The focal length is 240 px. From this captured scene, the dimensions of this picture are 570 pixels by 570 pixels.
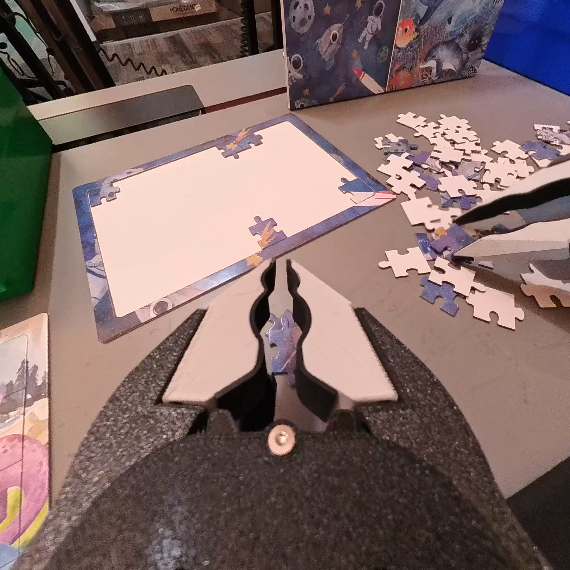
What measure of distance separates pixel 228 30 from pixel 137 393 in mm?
3849

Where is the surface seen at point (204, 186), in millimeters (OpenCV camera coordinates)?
(-93, -113, 274)

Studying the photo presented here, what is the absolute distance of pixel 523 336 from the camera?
0.172m

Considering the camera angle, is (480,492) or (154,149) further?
(154,149)

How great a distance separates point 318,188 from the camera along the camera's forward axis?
262 mm

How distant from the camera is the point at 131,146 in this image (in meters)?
0.324

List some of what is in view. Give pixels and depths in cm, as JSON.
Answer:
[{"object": "illustrated box", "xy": [379, 49], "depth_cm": 32.3}, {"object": "puzzle tray", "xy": [92, 246], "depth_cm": 23.5}, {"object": "grey-brown table", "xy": [132, 355], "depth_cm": 17.9}]

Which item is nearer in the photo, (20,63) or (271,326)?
(271,326)

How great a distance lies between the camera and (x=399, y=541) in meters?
0.039

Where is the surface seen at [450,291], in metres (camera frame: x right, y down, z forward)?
(0.133, 0.005, 0.192)

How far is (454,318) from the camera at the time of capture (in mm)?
181

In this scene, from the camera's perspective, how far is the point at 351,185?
261 mm

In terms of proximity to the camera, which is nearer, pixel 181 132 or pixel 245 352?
pixel 245 352

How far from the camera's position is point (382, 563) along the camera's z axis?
37 mm

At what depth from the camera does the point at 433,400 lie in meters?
0.063

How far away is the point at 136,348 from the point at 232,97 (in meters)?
0.402

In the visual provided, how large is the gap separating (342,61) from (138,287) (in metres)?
0.384

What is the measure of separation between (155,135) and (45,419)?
34.8 cm
